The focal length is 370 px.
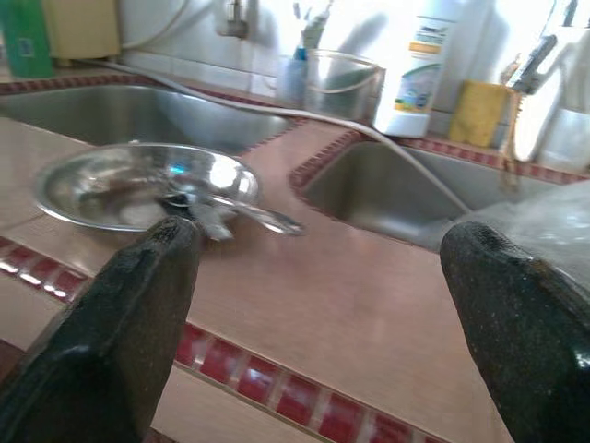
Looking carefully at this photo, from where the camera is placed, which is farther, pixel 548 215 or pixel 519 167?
pixel 519 167

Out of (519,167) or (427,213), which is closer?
(519,167)

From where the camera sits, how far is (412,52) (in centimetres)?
50.1

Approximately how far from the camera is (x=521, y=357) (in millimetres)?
68

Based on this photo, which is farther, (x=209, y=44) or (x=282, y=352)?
(x=209, y=44)

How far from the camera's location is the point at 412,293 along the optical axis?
227 mm

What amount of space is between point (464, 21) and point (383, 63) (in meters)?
0.128

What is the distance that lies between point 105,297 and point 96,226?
160mm

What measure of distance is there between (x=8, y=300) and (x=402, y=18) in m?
0.535

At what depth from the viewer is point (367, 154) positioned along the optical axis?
56.8cm

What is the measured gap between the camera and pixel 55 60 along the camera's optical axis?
674 millimetres

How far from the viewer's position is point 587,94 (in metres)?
0.482

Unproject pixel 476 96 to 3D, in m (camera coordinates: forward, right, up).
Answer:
(0.550, 0.269, 0.178)

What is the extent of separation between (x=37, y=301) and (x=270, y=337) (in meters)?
0.128

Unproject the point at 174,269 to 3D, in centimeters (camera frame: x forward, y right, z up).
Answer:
(8.1, -2.6, -1.2)

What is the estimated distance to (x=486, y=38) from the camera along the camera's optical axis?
0.543 m

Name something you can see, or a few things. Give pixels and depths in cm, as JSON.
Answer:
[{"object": "bowl", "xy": [138, 185], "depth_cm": 29.5}]

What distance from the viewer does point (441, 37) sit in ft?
1.617
